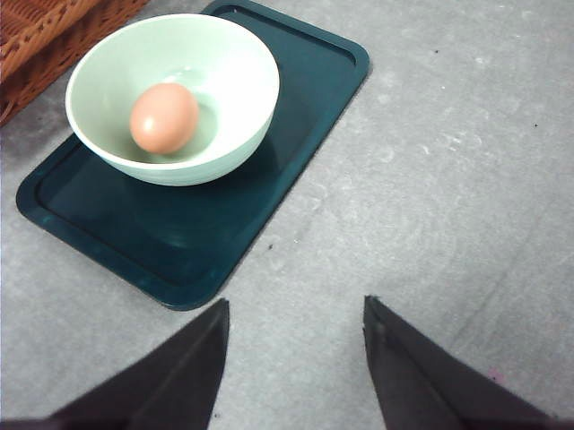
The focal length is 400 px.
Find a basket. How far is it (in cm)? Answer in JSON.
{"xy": [47, 33], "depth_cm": 28.0}
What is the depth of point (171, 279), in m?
0.261
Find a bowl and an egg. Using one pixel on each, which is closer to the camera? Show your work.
Bowl: at (204, 53), depth ≈ 30.0 cm
Egg: at (164, 116), depth ≈ 27.1 cm
Comparison: 27.1 < 30.0
Closer to the camera: egg
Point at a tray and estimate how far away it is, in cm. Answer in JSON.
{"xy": [174, 241], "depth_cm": 27.4}
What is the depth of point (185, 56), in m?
0.301
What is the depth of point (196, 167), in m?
0.237
